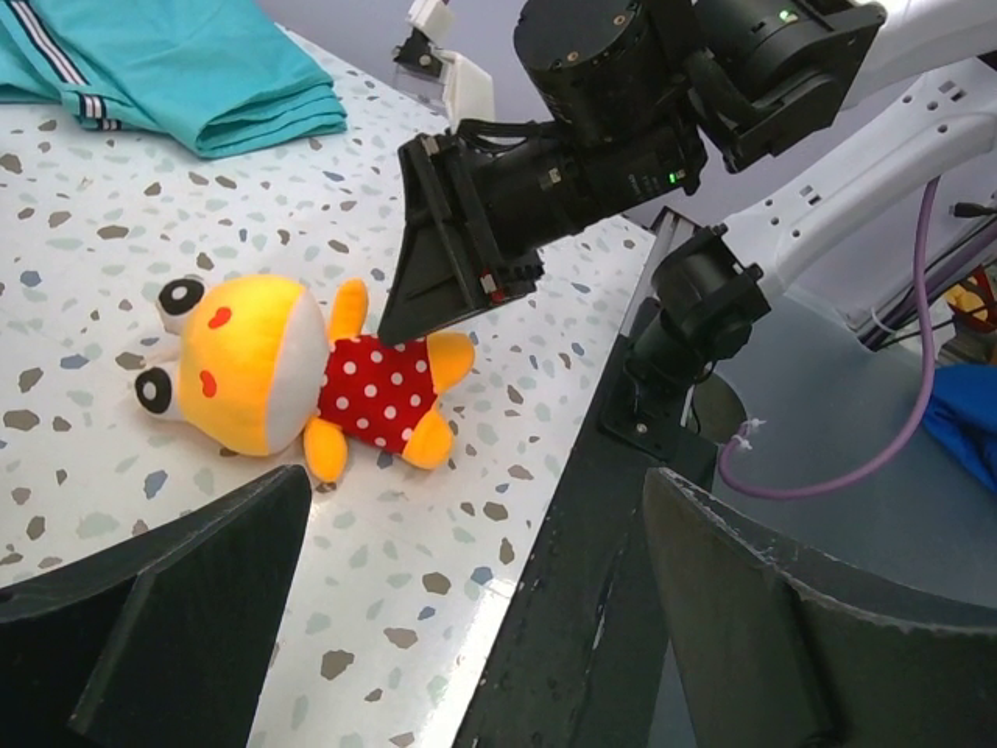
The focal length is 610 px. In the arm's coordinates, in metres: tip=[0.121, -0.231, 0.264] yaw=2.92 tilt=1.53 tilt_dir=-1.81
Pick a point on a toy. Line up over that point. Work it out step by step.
Toy: pixel (260, 374)
Where the gripper would land: (343, 700)
Error right in the image ≈ -0.082 m
Error up in the image ≈ 0.155 m
Image right, in the arm's axes = (cos(yaw), sin(yaw)) = (cos(2.92), sin(2.92)) = (-0.976, 0.220)
Image up, in the arm's axes = (-sin(yaw), cos(yaw)) = (-0.220, -0.976)
Move = error right × image right + error up × image up = -0.082 × (-0.976, 0.220) + 0.155 × (-0.220, -0.976) = (0.046, -0.169) m
Target = tip + move = (0.121, -0.231) + (0.046, -0.169) = (0.167, -0.400) m
Distance to move = √(0.046² + (-0.169)²) = 0.175 m
Lined up before the move (within 0.02 m)? 0.175 ≥ 0.02, so no
